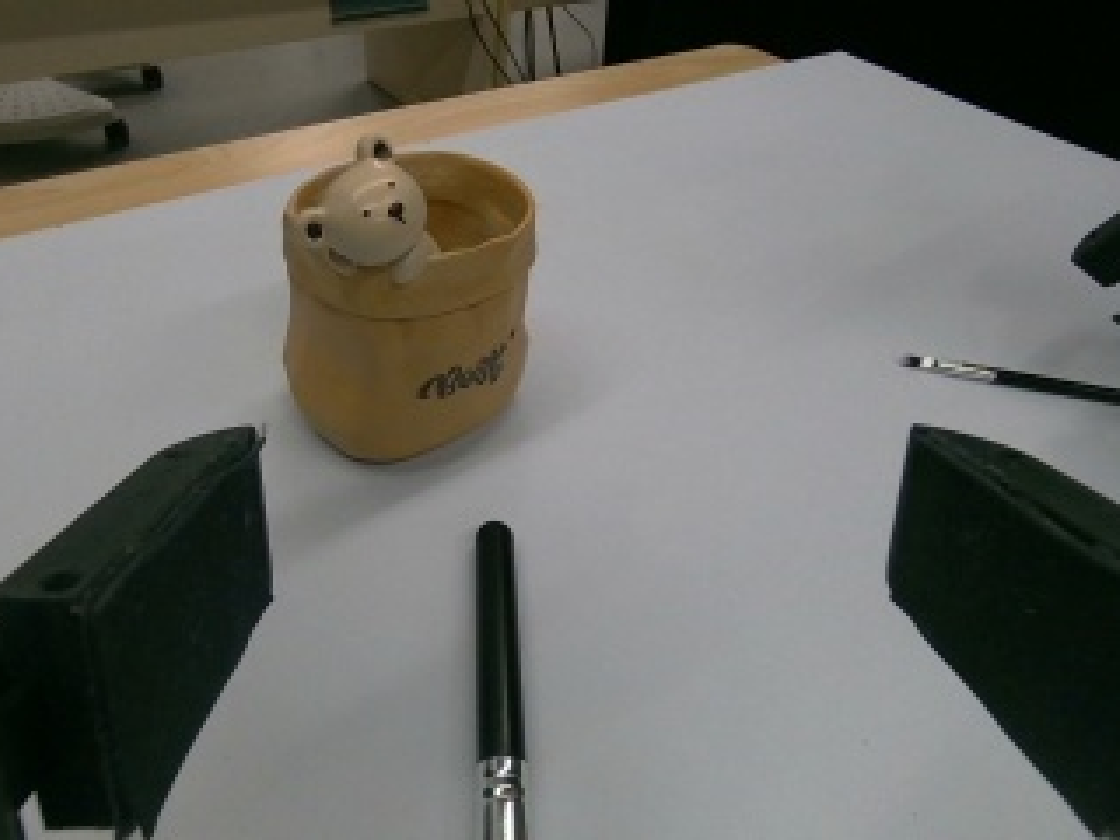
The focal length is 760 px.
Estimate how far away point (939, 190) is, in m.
0.445
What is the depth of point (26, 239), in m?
0.345
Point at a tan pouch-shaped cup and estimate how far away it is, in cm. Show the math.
Pixel: (404, 351)
Edge pixels: (292, 306), (523, 306)
Size in pixels = 523 - 292 = 231 px
Physical size ~ 7.3 cm
Depth = focal length * physical size / size in pixels = 760 * 7.3 / 231 = 24.0 cm
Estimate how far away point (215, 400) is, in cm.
27.7
